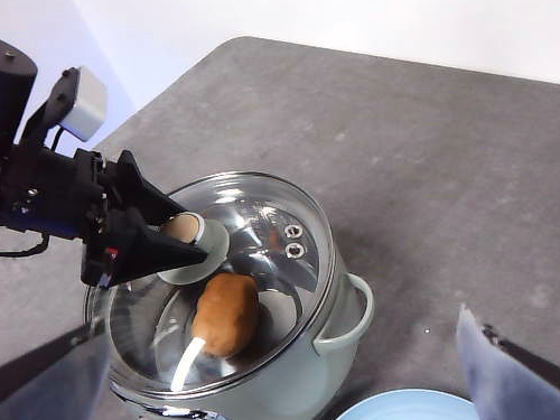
1. To place the brown potato at the steamer, would a person move it down or up in the picture?
Down
2. Which sideways move, left or right, gets the gripper away from the steamer?
Right
3. Would moving right or moving left take the gripper away from the brown potato?
Right
